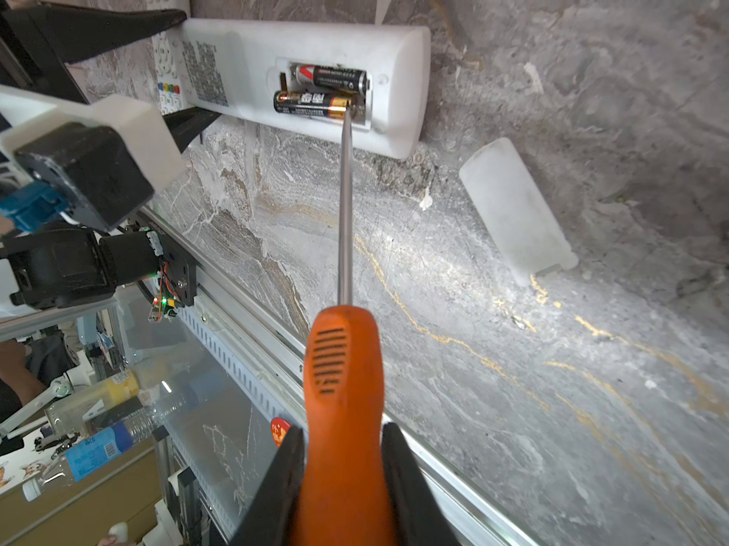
Q: Can you tell if the detached battery cover at (514, 217) is more than 8.3 inches away from the camera?
A: No
Q: Is the distance from the camera to the surface at (466, 135) greater than the distance to the metal rail at (252, 360)?
A: No
Q: Need to know the nearer one: the surface at (408, 289) or the orange screwdriver handle at (342, 373).
A: The orange screwdriver handle at (342, 373)
Q: How far is the surface at (25, 29) from me, looking through this camera, in inches?
A: ~4.8 inches
